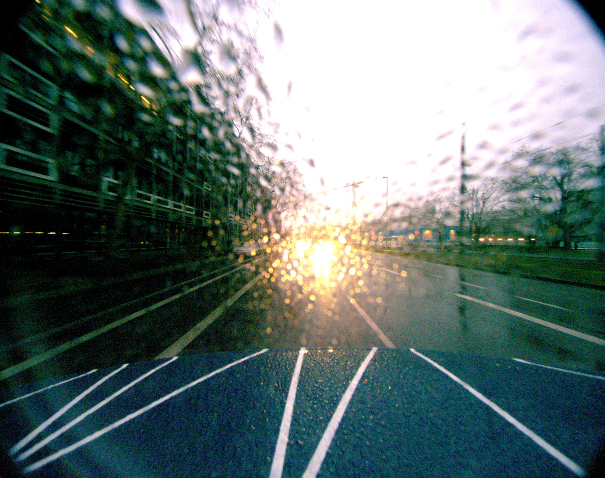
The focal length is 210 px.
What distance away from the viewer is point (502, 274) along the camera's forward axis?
1003 cm

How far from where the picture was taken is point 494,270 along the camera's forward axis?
11143 mm

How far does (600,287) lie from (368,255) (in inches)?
947

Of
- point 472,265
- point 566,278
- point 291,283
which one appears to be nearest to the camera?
point 291,283

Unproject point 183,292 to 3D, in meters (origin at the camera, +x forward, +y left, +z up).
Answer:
(7.23, 4.10, -1.73)

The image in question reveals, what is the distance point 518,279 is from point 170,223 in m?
28.1

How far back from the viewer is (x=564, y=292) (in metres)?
7.00

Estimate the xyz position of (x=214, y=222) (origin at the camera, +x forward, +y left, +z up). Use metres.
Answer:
(31.19, 13.12, 2.83)

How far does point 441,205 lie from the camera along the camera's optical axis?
169 ft

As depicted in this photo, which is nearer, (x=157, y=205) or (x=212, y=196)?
(x=157, y=205)

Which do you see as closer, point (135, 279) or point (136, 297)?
point (136, 297)

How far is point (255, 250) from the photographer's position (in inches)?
820

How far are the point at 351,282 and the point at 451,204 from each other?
5117 cm

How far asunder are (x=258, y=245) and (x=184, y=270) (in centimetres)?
1100

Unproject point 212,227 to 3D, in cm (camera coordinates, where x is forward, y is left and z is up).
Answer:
(3119, 1333, 199)

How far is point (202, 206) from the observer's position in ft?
102

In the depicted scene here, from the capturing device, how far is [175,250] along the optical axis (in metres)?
24.2

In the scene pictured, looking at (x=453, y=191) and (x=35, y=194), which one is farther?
(x=453, y=191)

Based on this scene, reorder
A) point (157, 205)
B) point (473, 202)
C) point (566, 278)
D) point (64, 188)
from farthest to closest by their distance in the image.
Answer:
point (473, 202) > point (157, 205) > point (64, 188) > point (566, 278)

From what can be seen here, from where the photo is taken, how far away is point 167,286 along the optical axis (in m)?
7.90

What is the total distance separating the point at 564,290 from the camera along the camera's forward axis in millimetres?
7125

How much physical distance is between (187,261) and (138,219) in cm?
994

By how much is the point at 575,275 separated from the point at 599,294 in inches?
213
